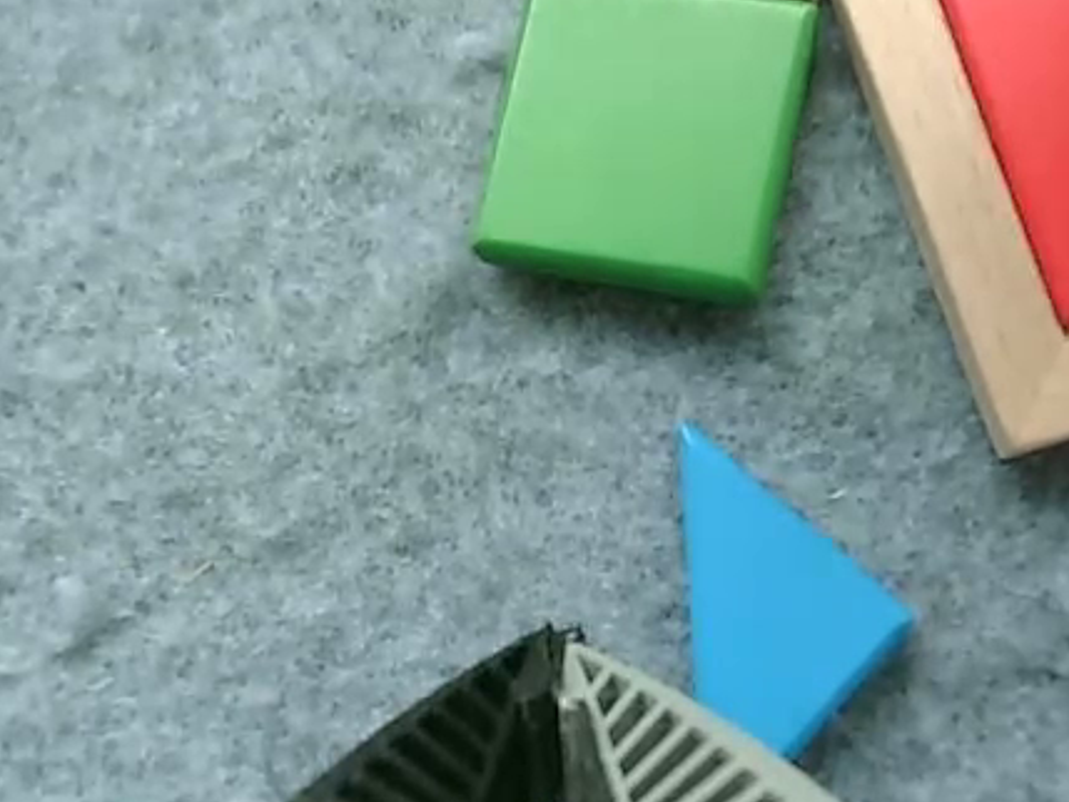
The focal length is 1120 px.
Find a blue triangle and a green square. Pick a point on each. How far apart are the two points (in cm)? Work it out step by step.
Blue triangle: pixel (778, 596), depth ≈ 12.6 cm
Green square: pixel (651, 133), depth ≈ 13.2 cm
Gap across the image ≈ 5.6 cm
Depth gap = 13.2 - 12.6 = 0.6 cm
Total distance = sqrt(gap across the image^2 + depth gap^2) = sqrt(5.6^2 + 0.6^2) = 5.6 cm
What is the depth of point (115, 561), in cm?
15.0
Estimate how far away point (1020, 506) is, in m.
0.132
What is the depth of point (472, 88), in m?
0.147
